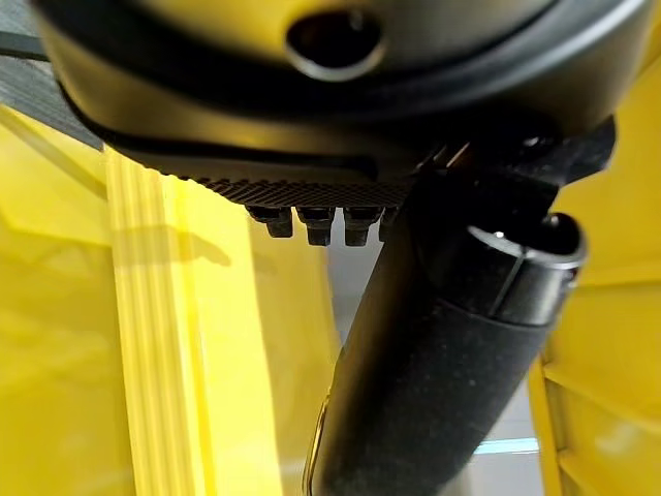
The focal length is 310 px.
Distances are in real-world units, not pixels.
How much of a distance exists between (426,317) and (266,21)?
5.2 cm

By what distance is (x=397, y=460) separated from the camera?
0.08 meters

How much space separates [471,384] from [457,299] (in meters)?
0.02

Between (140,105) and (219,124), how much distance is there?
1.2cm

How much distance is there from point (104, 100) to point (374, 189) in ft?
0.17

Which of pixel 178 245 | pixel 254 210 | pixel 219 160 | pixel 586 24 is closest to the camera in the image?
pixel 586 24

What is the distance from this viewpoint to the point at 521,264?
2.06 inches

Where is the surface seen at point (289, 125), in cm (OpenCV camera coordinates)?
(-0.9, -2.2, 5.0)

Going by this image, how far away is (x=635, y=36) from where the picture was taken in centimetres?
4.0

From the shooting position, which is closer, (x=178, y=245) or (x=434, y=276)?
(x=434, y=276)

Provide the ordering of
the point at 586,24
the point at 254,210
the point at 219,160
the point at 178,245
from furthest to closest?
the point at 178,245, the point at 254,210, the point at 219,160, the point at 586,24

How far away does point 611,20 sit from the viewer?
37mm

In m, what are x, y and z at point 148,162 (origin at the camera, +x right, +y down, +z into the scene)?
(-0.039, -0.020, 0.062)

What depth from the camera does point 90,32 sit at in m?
0.04

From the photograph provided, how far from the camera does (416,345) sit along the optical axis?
0.205 ft

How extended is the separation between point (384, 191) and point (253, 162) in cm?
3.0

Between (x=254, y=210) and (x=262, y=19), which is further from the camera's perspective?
(x=254, y=210)

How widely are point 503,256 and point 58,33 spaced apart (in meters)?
0.07

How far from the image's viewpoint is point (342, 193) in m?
0.08

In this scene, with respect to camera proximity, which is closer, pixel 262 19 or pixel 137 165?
pixel 262 19

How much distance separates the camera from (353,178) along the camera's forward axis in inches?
2.47

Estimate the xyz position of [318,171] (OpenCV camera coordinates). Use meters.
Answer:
(-0.005, -0.018, 0.061)

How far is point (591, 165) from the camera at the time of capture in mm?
57
